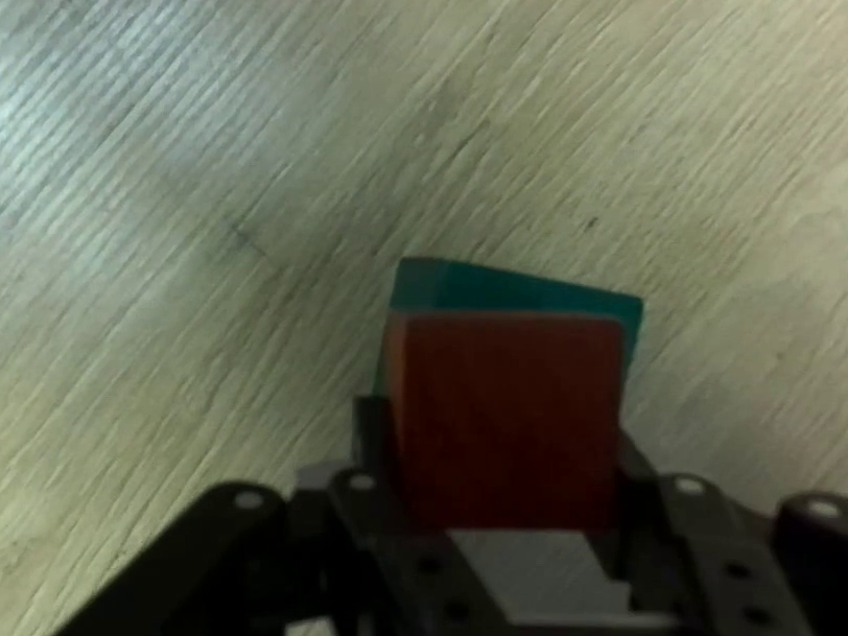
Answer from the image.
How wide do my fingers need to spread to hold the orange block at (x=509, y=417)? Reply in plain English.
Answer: About 4.1 centimeters.
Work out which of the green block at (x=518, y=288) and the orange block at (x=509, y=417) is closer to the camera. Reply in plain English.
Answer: Looks like the orange block.
